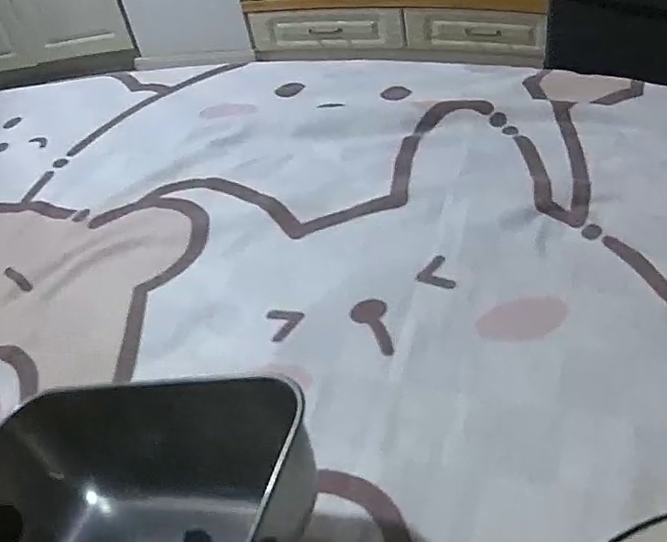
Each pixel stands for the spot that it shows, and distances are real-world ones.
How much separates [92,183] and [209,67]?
180mm

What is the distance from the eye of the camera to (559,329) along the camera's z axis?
34.1 cm

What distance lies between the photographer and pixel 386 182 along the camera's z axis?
44.3 cm

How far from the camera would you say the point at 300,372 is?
0.34 meters

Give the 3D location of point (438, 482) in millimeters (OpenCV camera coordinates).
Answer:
(47, 91, 286)

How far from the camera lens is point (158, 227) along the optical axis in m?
0.44

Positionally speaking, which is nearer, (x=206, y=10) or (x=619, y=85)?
(x=619, y=85)

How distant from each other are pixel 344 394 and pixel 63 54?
248.2 centimetres

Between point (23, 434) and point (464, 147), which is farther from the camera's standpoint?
point (464, 147)

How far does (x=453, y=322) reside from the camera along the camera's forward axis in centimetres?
35.2

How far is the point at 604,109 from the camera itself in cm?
48.6

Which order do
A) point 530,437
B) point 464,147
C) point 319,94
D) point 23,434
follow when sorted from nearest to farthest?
point 23,434 → point 530,437 → point 464,147 → point 319,94

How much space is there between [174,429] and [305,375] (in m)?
0.12

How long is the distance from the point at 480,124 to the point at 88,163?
0.30 m

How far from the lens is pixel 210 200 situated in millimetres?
455

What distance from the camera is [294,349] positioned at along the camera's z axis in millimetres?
349

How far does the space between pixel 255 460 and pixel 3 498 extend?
0.301ft

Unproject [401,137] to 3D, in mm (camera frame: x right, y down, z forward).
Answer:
(50, -95, 480)

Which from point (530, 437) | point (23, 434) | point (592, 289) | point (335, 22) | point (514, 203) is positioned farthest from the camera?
point (335, 22)

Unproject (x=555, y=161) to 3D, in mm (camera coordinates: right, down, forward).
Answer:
(151, -78, 443)

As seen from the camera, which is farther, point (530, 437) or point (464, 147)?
point (464, 147)

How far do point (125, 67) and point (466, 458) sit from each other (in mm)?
2413

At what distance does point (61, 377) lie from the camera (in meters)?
0.36
